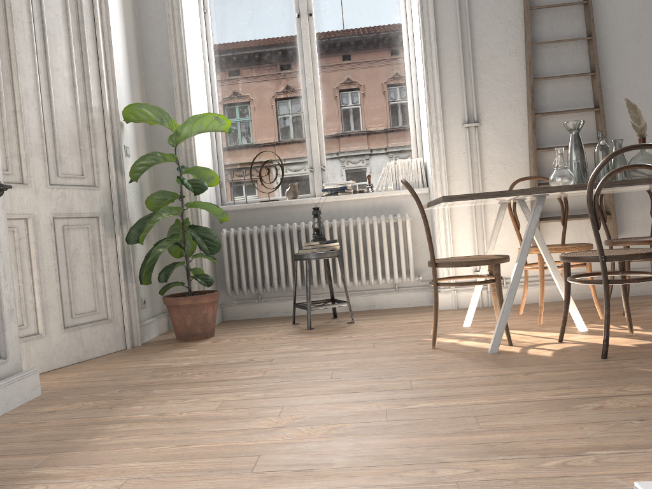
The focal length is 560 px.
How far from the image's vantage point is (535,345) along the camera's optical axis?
285cm

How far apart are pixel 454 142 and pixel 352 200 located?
3.02 feet

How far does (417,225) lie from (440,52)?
132cm

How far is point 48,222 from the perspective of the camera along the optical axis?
3284 millimetres

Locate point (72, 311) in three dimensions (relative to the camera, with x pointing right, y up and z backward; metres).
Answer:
(-1.53, -0.37, -3.41)

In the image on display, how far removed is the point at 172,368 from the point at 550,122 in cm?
315

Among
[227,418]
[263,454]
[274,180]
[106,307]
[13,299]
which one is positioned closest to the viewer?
[263,454]

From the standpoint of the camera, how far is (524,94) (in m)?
4.17

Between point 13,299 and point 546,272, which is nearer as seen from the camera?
point 13,299

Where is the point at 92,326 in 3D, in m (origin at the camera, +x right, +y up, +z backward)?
(-1.45, -0.48, -3.51)

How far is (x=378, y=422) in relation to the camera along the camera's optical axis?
1.92 metres

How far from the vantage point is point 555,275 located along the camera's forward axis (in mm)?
3082

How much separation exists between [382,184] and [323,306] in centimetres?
120

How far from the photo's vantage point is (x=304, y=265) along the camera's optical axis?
4436 mm

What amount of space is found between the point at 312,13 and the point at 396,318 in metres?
2.63

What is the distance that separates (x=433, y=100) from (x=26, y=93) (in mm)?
2711

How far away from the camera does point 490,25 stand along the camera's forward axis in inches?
164

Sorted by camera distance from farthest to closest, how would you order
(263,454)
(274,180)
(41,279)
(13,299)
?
(274,180) > (41,279) > (13,299) > (263,454)

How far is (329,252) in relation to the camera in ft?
13.0

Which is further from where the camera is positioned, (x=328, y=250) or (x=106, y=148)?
(x=328, y=250)

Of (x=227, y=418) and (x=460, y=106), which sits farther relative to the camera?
(x=460, y=106)

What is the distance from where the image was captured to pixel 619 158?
3.12 meters

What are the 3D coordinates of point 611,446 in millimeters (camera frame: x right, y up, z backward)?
(796, -548, -1573)
